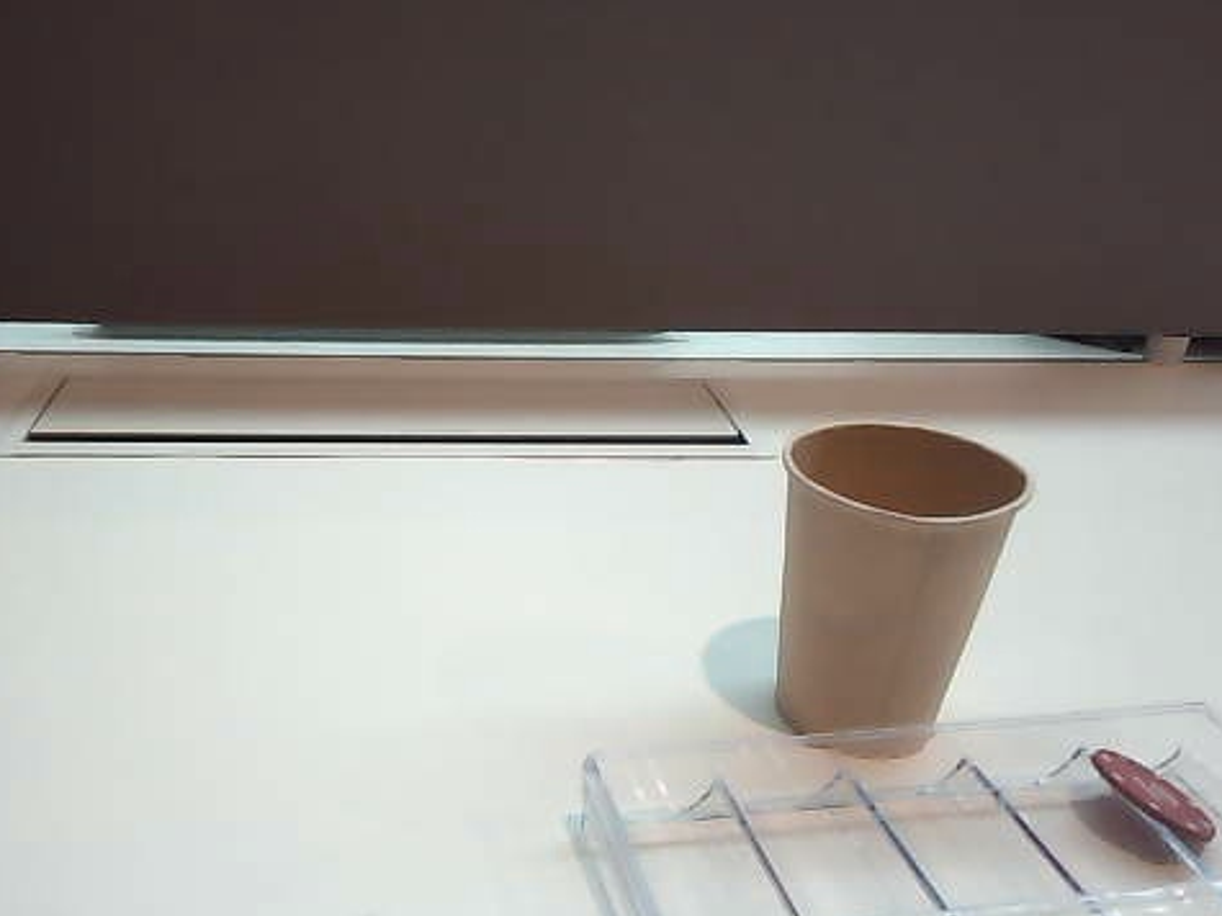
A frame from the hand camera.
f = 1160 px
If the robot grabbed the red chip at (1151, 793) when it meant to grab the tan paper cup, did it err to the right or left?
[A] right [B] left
A
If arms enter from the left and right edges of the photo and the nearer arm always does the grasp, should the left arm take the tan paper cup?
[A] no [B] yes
A
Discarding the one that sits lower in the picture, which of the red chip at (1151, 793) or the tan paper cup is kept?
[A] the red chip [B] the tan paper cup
B
